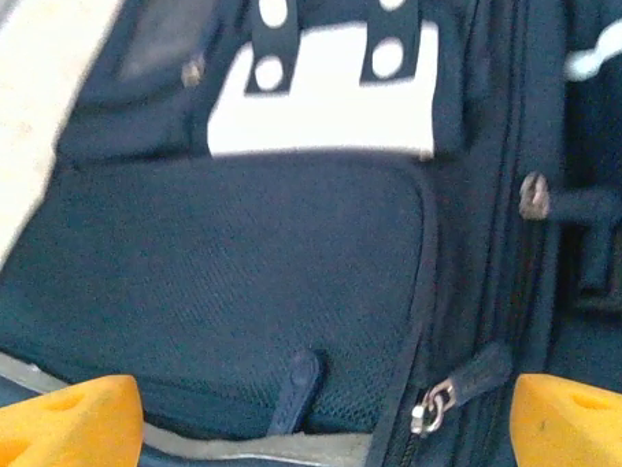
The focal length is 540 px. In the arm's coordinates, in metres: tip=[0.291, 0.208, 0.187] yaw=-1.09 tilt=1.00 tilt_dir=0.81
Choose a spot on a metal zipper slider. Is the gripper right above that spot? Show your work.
Metal zipper slider: pixel (485, 371)
Spot straight below the gripper: (442, 428)
Gap right in the picture ≈ 0.011 m
Gap up in the picture ≈ 0.016 m
Picture right, in the arm's axes = (cos(yaw), sin(yaw)) = (cos(-1.09), sin(-1.09)) = (0.462, -0.887)
Picture up, in the arm's axes = (-sin(yaw), cos(yaw)) = (0.887, 0.462)
Move = gap right × picture right + gap up × picture up = 0.011 × (0.462, -0.887) + 0.016 × (0.887, 0.462) = (0.019, -0.002) m
Target = tip + move = (0.291, 0.208) + (0.019, -0.002) = (0.310, 0.206) m
Length of the move = √(0.019² + (-0.002)²) = 0.019 m
Lined up (within 0.02 m)? 0.019 < 0.02, so yes
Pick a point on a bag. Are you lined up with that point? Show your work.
Bag: pixel (343, 203)
Spot straight below the gripper: (442, 428)
Gap right in the picture ≈ -0.030 m
Gap up in the picture ≈ 0.077 m
Picture right, in the arm's axes = (cos(yaw), sin(yaw)) = (cos(-1.09), sin(-1.09)) = (0.462, -0.887)
Picture up, in the arm's axes = (-sin(yaw), cos(yaw)) = (0.887, 0.462)
Move = gap right × picture right + gap up × picture up = -0.030 × (0.462, -0.887) + 0.077 × (0.887, 0.462) = (0.054, 0.062) m
Target = tip + move = (0.291, 0.208) + (0.054, 0.062) = (0.345, 0.270) m
Length of the move = √(0.054² + 0.062²) = 0.082 m
Lined up (within 0.02 m)? 0.082 ≥ 0.02, so no
